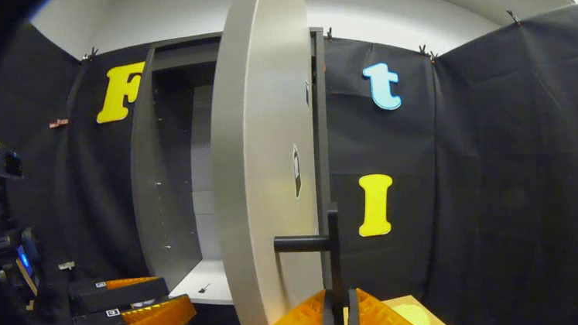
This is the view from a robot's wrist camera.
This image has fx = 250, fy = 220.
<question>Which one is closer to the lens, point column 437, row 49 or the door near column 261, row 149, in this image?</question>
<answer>door near column 261, row 149</answer>
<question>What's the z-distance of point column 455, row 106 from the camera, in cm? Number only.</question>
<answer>95.1</answer>
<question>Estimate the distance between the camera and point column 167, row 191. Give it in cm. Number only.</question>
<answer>55.7</answer>
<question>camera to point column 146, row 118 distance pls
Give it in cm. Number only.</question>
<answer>47.1</answer>
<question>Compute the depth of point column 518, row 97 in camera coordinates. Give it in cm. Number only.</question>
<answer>59.3</answer>
